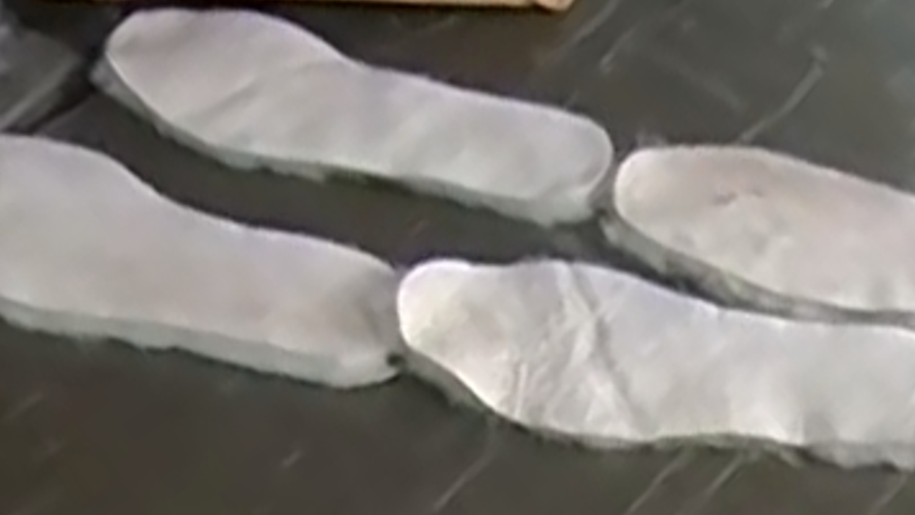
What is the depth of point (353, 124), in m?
0.792
